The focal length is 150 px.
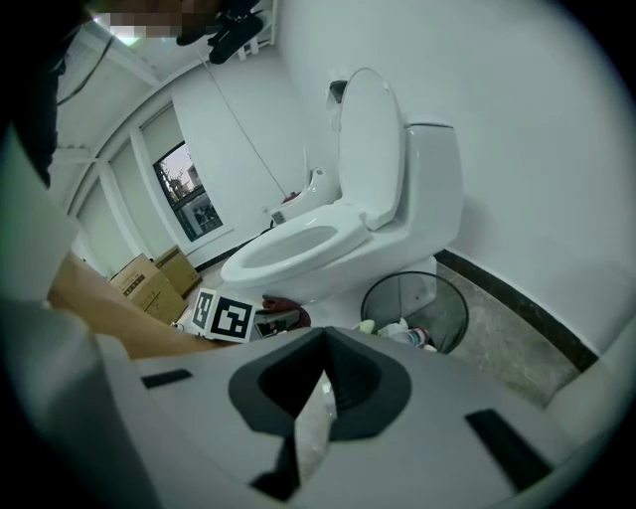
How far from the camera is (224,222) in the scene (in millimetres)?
1862

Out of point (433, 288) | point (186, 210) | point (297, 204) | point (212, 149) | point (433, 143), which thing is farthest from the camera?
point (186, 210)

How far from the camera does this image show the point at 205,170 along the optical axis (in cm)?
152.5

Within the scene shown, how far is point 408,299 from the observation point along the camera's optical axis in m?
0.488

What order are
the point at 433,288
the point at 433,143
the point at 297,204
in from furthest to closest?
the point at 297,204 → the point at 433,288 → the point at 433,143

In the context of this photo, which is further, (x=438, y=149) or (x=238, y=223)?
(x=238, y=223)

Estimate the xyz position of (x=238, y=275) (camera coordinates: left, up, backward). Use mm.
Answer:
(205, -54, -333)

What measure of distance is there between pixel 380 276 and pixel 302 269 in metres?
0.200

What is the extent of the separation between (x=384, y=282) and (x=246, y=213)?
6.630 ft

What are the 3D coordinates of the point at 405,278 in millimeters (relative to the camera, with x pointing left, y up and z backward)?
(-235, -72, -390)

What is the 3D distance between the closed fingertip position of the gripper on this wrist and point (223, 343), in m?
0.167

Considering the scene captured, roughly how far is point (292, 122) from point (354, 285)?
2136mm

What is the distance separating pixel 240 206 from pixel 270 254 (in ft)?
5.643

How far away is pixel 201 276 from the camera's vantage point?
1.800 m

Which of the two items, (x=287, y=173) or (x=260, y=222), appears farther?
(x=260, y=222)

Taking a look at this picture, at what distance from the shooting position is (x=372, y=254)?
0.309m

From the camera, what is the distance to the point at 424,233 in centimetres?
31.2

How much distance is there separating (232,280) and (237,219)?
190.9 cm

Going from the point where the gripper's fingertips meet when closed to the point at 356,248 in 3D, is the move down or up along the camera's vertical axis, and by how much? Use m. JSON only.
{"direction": "up", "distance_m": 0.065}

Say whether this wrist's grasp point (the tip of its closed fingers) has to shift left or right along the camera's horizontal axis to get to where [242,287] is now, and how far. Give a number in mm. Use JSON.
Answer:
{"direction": "left", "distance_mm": 179}

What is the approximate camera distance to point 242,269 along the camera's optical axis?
372 mm

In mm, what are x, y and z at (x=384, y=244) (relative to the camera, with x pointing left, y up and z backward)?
(-131, 20, -307)

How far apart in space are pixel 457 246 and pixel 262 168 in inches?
81.92

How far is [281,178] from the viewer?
1.794 meters

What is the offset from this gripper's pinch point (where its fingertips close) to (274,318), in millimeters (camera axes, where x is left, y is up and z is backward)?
(81, -67, -150)

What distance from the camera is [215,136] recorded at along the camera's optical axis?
4.524 feet

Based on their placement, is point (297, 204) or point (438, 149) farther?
point (297, 204)
